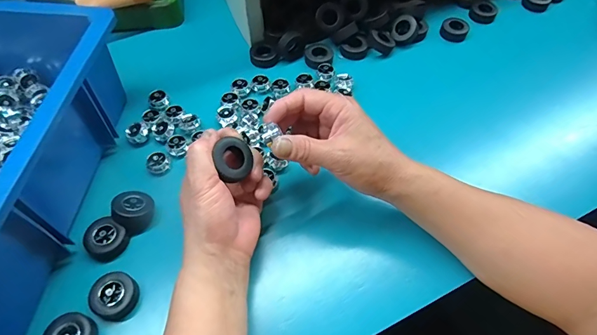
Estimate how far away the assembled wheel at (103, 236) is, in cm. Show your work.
Edge pixels: (90, 257), (121, 225)
Physical span ≈ 4.1 cm
Span in the image = √((121 - 90)² + (257 - 225)²) = 45 px
Focal length ≈ 370 px
Depth = focal length × physical span / span in the image = 370 × 4.1 / 45 = 33.7 cm
